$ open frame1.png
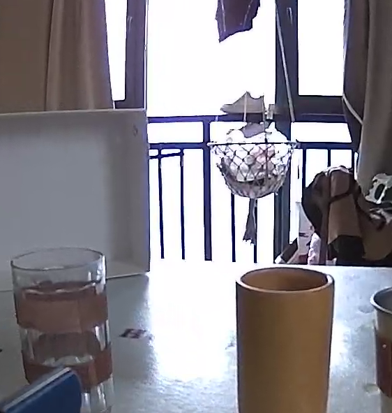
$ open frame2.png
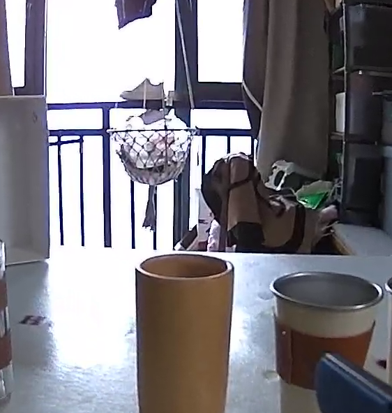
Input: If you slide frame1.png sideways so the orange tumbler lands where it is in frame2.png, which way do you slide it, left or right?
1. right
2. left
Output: 2
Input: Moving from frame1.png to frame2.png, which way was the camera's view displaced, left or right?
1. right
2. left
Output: 1
